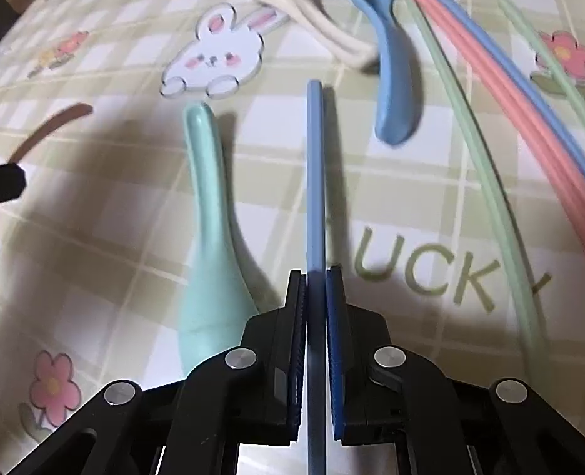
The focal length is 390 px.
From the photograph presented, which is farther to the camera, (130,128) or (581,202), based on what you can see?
(130,128)

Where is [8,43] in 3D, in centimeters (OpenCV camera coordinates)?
(-44.0, -27.4, 41.2)

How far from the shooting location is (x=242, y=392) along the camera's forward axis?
0.075 m

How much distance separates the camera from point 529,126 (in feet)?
0.458

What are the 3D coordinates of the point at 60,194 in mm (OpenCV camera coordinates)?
(-147, -23, 212)

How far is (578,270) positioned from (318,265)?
0.099 metres

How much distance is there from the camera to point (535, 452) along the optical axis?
0.050m

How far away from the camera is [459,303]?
0.417 ft

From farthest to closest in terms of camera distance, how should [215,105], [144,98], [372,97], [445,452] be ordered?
[144,98] → [215,105] → [372,97] → [445,452]

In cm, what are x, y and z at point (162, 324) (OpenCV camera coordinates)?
(-5.5, 3.8, 15.7)

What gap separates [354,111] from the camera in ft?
0.565

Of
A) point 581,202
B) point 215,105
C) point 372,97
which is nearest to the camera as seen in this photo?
point 581,202

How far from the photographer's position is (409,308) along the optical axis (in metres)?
0.132

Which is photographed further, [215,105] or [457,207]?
[215,105]

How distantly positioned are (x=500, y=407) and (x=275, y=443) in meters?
0.045

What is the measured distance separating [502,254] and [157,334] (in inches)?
5.60

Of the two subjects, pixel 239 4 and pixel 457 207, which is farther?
pixel 239 4

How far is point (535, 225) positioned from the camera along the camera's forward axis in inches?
5.04

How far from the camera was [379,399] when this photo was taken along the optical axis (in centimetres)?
7.3

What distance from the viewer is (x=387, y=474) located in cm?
11.1

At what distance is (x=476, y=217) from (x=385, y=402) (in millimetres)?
92

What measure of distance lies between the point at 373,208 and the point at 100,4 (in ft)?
1.284

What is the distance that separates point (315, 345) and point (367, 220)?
0.182ft
